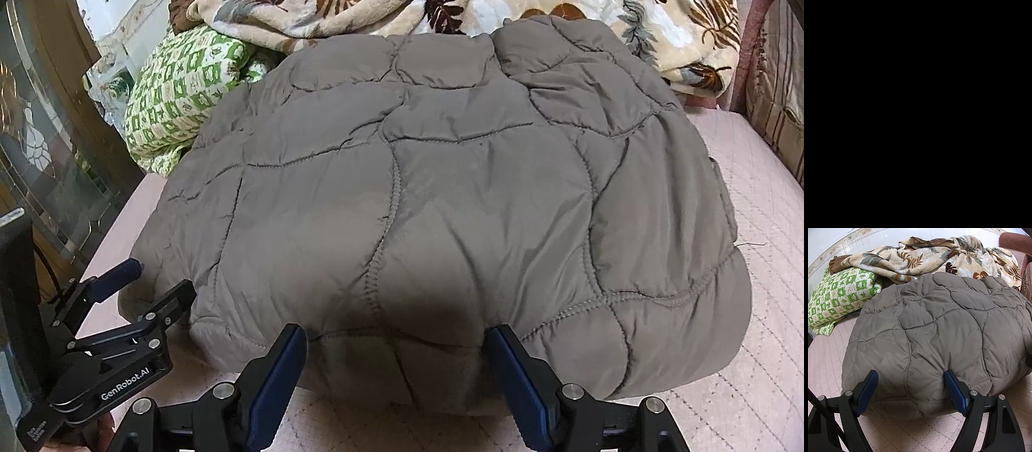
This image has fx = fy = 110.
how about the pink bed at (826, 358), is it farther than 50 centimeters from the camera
no
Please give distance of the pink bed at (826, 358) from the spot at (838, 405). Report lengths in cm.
36.0
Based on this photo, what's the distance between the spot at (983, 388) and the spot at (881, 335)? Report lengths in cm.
15.7
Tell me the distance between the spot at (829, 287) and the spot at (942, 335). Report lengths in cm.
50.1
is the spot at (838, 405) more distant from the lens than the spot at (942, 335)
no
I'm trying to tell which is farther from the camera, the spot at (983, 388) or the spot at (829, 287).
spot at (829, 287)
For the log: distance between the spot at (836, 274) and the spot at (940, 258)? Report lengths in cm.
48.1
